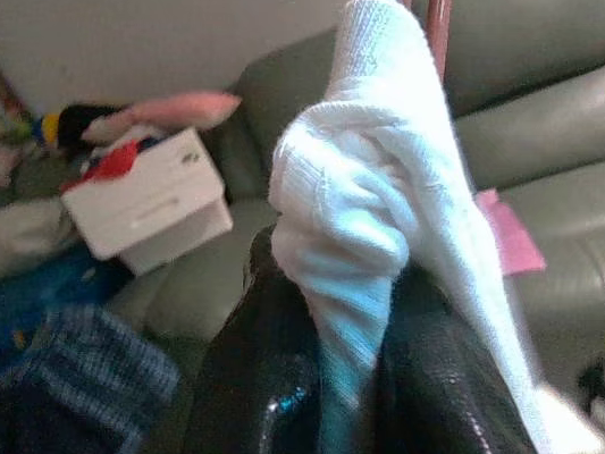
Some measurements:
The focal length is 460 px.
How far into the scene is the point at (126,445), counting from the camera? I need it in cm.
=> 88.1
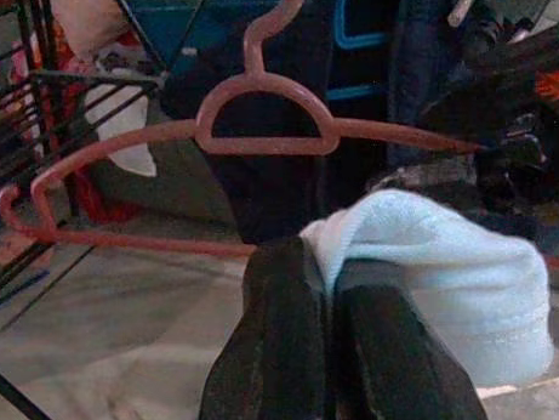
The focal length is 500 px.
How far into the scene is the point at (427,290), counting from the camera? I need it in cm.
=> 9.1
